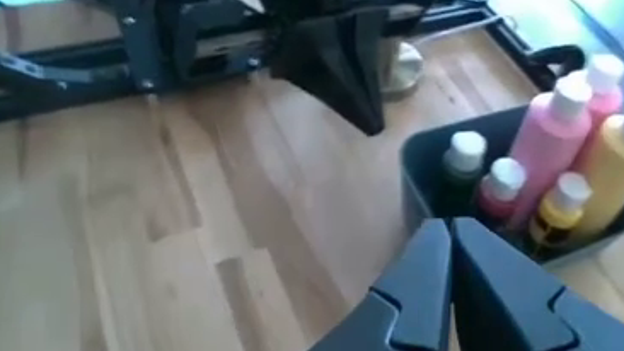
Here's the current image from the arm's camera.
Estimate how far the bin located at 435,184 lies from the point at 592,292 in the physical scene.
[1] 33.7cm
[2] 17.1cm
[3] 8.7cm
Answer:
2
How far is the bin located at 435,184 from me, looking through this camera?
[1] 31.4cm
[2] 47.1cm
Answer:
2
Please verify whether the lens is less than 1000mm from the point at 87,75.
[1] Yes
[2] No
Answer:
1
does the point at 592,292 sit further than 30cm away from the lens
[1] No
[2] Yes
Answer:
2
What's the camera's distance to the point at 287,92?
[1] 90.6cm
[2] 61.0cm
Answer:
2
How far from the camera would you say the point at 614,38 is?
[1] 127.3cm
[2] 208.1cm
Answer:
2
